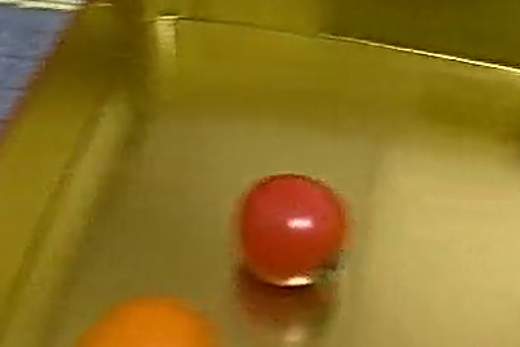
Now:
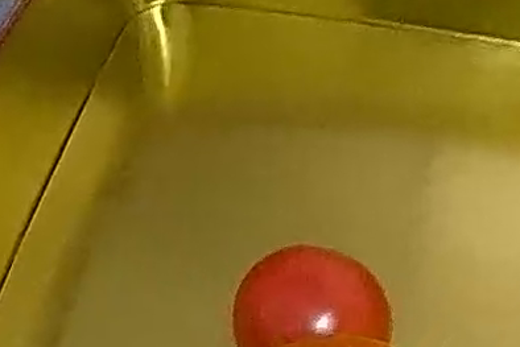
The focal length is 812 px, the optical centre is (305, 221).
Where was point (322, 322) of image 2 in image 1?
[306, 233]
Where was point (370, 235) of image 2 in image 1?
[330, 182]
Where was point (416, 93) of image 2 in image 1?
[363, 87]
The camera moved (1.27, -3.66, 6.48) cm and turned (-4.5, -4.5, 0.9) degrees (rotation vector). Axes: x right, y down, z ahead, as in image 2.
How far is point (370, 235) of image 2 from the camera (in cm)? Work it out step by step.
Match in image 1: (330, 182)
Lens distortion: small
With the camera's turn undone = (330, 182) rotated by (4.5, 4.5, -0.9) degrees = (393, 116)
Shift in y = 116 - 235 = -119 px
Pixels from centre = 116 - 221 = -105 px
Depth = (focal length * move down - pixels from centre * move ahead) / shift = (812 * (-3.66) - (-105) * 6.48) / (-119) = (-2971.92 - (-680.4)) / (-119) = -2291.52 / (-119) = 19.3 cm
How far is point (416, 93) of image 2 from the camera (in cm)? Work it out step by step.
Match in image 1: (363, 87)
Lens distortion: small
With the camera's turn undone = (363, 87) rotated by (4.5, 4.5, -0.9) degrees = (426, 18)
Shift in y = 18 - 93 = -75 px
Pixels from centre = 18 - 221 = -203 px
Depth = (focal length * move down - pixels from centre * move ahead) / shift = (812 * (-3.66) - (-203) * 6.48) / (-75) = (-2971.92 - (-1315.44)) / (-75) = -1656.48 / (-75) = 22.1 cm
